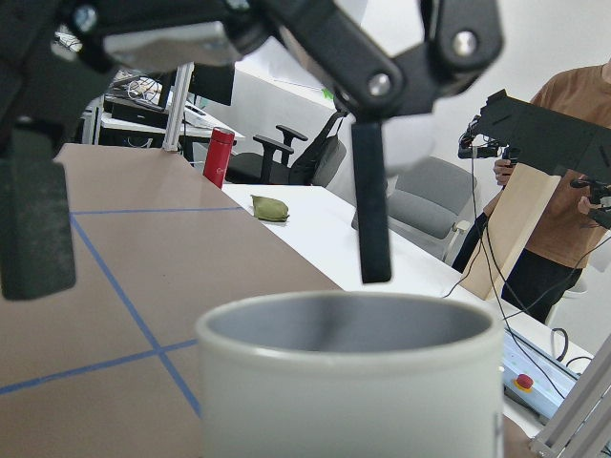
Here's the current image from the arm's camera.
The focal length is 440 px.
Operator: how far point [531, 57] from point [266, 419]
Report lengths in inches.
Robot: 107.5 inches
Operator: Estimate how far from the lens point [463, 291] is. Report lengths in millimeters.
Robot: 1294 millimeters
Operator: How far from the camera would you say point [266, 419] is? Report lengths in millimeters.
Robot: 105 millimeters
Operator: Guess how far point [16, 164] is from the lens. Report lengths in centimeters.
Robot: 13.6 centimeters
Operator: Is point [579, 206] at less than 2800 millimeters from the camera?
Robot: yes
